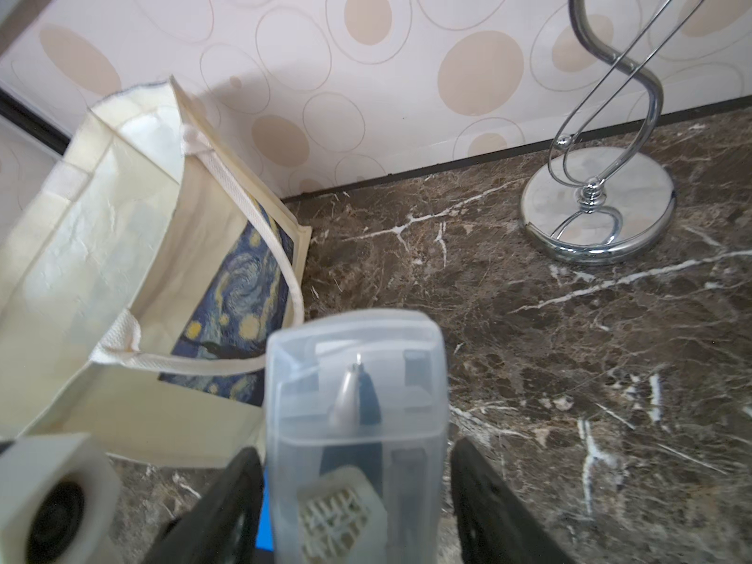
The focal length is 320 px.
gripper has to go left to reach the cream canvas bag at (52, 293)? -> yes
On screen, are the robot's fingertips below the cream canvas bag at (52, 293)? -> Yes.
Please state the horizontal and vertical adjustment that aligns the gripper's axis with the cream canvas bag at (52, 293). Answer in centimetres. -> Shift 34.2 centimetres to the left and 8.3 centimetres down.
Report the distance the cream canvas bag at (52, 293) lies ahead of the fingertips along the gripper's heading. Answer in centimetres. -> 24.5 centimetres ahead.
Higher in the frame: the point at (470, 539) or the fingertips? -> The fingertips are higher in the frame.
